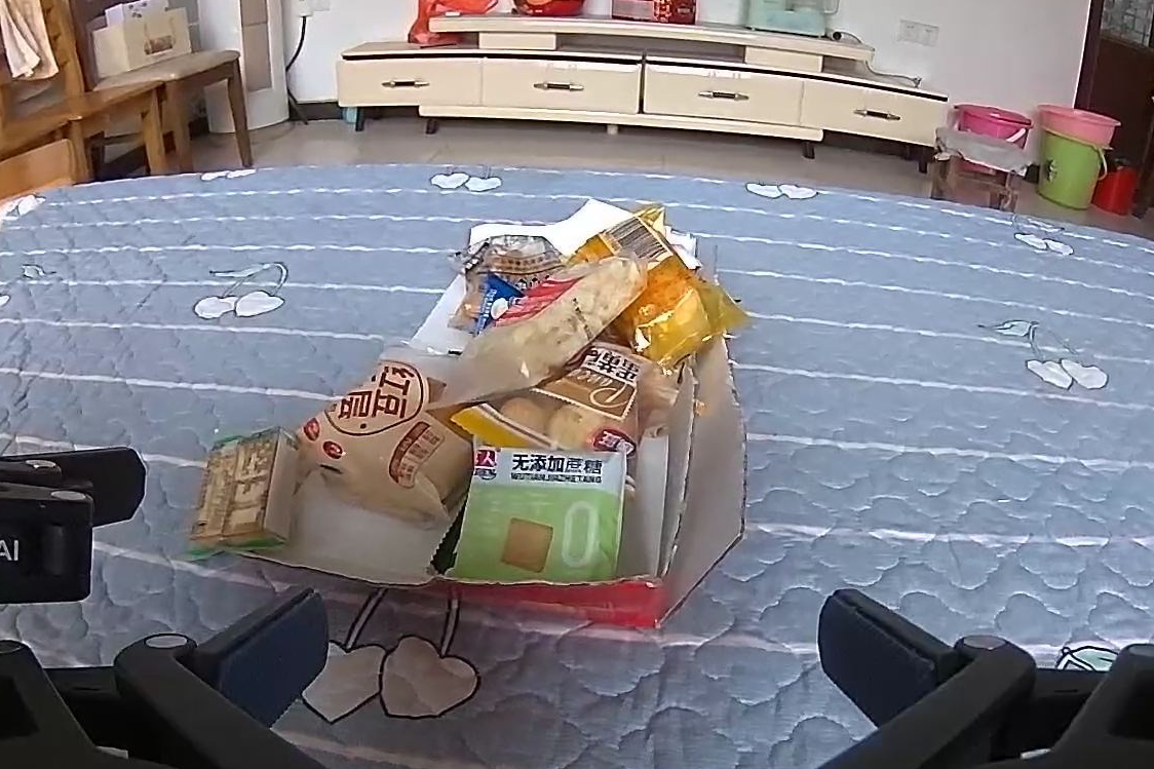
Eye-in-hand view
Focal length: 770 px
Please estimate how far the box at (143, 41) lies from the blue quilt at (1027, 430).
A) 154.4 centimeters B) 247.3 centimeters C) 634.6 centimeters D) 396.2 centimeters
B
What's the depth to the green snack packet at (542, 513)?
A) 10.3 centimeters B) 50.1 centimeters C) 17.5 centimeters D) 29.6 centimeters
C
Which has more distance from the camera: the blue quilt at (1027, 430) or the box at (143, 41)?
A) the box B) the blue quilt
A
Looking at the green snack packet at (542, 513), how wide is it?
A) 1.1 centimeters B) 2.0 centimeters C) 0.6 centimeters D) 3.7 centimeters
D
